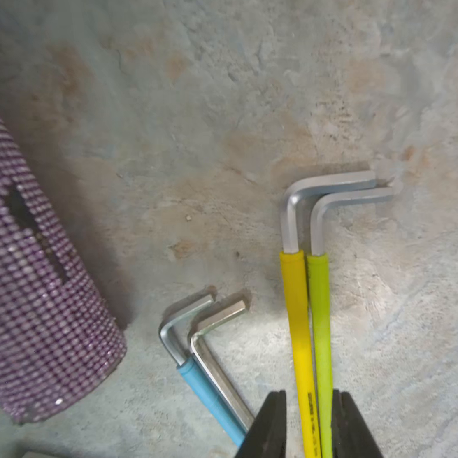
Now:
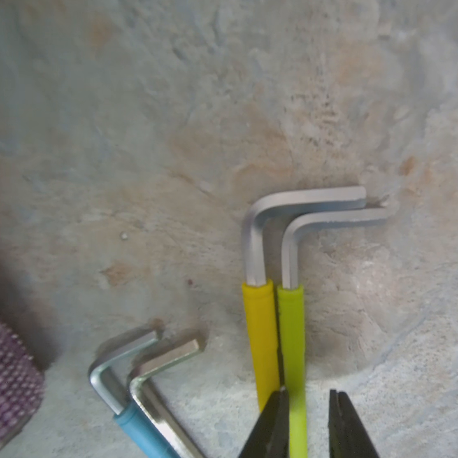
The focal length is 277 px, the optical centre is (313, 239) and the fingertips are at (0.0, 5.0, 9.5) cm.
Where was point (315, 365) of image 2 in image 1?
[338, 324]
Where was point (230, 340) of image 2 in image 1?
[268, 302]
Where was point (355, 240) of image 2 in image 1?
[368, 215]
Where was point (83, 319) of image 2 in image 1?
[154, 287]
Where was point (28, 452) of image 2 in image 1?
[106, 402]
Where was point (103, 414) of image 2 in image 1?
[166, 368]
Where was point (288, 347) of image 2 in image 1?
[316, 307]
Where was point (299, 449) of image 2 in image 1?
[327, 399]
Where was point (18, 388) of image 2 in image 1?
[113, 336]
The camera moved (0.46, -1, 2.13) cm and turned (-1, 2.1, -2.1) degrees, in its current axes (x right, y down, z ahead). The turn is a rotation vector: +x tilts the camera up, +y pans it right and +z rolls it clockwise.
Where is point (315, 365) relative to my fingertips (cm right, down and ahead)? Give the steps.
In image 1: (338, 324)
Lens distortion: small
Corrected for the turn = (338, 324) rotated by (1, -2.1, 2.1) degrees = (325, 319)
Parallax in y = 319 - 365 = -46 px
Pixels from centre = 319 - 239 = 80 px
Depth = (focal length · move down - pixels from centre · move ahead) / parallax = (277 · (-1) - 80 · 2.13) / (-46) = (-277 - 170.4) / (-46) = -447.4 / (-46) = 9.7 cm
Right of the camera ≈ 0.1 cm
Down from the camera ≈ 4.1 cm
From the fingertips = (right, down, depth) - fingertips = (0.1, 4.1, 9.7) - (0.0, 5.0, 9.5) = (0.1, -0.9, 0.2) cm
Between the fingers? maybe
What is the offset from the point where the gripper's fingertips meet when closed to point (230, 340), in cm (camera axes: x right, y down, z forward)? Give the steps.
In image 1: (268, 302)
Lens distortion: small
Corrected for the turn = (268, 302) rotated by (1, -2.1, 2.1) degrees = (256, 295)
Parallax in y = 295 - 340 = -45 px
Pixels from centre = 295 - 239 = 56 px
Depth = (focal length · move down - pixels from centre · move ahead) / parallax = (277 · (-1) - 56 · 2.13) / (-45) = (-277 - 119.28) / (-45) = -396.28 / (-45) = 8.8 cm
Right of the camera ≈ -2.6 cm
Down from the camera ≈ 3.0 cm
From the fingertips = (right, down, depth) - fingertips = (-2.6, 3.0, 8.8) - (0.0, 5.0, 9.5) = (-2.6, -2.0, -0.7) cm
Between the fingers? no
